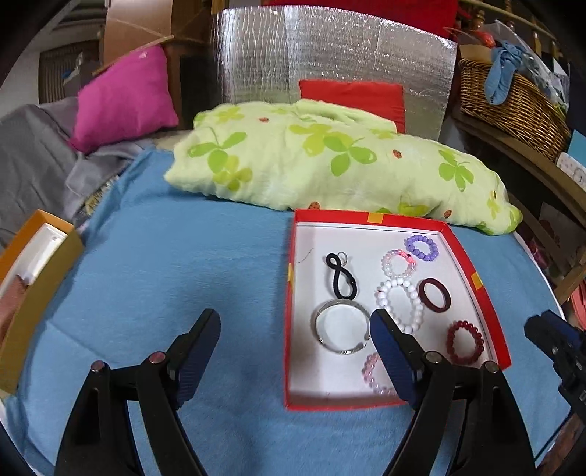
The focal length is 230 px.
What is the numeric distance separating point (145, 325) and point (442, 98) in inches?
45.29

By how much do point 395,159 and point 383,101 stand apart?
56.8 cm

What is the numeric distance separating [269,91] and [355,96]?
35.5 centimetres

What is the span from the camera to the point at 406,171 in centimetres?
33.4

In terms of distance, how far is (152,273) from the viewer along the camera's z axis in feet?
0.882

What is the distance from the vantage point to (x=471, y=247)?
336 mm

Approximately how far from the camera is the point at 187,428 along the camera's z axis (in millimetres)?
131

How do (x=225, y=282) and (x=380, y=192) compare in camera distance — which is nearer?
(x=225, y=282)

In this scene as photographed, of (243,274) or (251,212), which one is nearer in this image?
(243,274)

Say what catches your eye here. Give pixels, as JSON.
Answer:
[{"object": "purple bead bracelet", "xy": [422, 248]}, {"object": "dark maroon bangle", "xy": [434, 295]}, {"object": "silver bangle", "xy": [343, 327]}, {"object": "small ring", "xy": [343, 258]}, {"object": "clear-and-pink bead bracelet", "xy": [398, 263]}, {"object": "pale pink bead bracelet", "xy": [373, 373]}]

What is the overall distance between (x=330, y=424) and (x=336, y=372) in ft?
0.170

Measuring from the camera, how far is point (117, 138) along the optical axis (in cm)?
48.6

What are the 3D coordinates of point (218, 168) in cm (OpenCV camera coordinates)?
(-12.2, -11.6, 34.7)

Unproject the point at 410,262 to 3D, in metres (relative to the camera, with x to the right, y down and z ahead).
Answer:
(0.166, 0.032, 0.288)

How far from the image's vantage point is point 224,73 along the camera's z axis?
73.5cm

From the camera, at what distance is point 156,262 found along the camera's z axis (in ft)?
0.932

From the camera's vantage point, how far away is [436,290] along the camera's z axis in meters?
0.251

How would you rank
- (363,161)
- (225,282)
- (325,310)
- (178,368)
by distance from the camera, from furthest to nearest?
1. (363,161)
2. (225,282)
3. (325,310)
4. (178,368)
